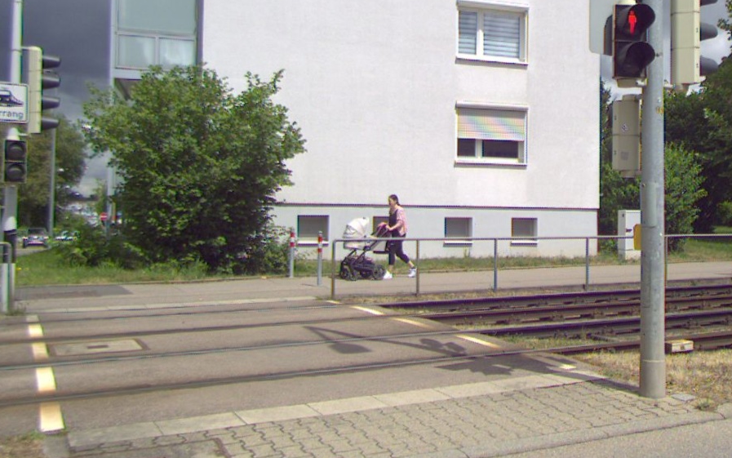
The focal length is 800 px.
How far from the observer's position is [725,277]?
52.1 feet

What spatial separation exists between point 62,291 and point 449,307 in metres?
5.96

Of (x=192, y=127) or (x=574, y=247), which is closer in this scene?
(x=192, y=127)

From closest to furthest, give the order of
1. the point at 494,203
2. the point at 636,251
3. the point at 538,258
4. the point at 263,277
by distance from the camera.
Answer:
the point at 636,251 < the point at 263,277 < the point at 538,258 < the point at 494,203

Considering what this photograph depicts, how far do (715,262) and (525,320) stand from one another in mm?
10005

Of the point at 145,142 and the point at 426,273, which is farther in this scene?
the point at 145,142

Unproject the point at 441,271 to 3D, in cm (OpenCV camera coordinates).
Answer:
(156, 82, 1630)

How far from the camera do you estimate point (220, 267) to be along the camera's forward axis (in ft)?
53.0

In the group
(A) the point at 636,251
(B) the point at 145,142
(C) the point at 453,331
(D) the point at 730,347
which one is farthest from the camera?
(B) the point at 145,142

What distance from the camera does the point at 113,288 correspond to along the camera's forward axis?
13.4 metres

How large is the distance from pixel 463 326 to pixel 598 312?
11.7 ft

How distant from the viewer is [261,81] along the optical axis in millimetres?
18307

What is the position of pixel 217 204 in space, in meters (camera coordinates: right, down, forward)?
(-2.81, -0.47, 16.25)

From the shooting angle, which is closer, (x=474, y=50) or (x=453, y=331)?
(x=453, y=331)

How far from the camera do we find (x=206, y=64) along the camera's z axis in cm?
1937

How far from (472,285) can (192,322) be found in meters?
5.57

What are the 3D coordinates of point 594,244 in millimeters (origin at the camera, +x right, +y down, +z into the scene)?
(6439, 430, 22008)

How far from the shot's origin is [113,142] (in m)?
15.7

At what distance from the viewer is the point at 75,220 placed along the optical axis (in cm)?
1684

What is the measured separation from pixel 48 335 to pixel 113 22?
473 inches

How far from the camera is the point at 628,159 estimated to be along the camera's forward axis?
609cm

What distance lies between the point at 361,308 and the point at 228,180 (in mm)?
6049

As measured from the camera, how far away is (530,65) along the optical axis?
20.9 meters
